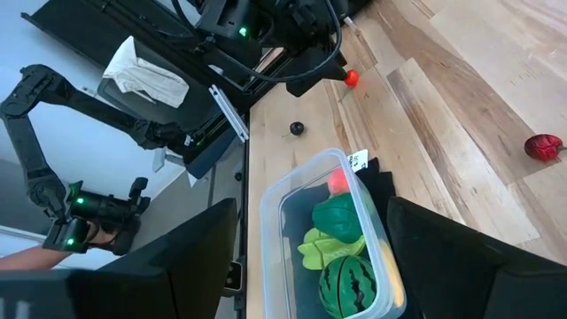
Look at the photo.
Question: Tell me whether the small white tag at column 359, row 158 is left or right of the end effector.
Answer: Should be right.

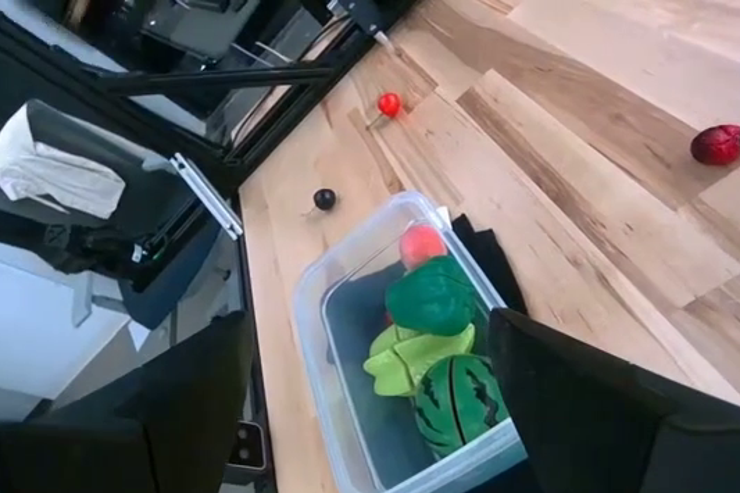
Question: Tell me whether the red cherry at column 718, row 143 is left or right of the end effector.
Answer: Should be right.

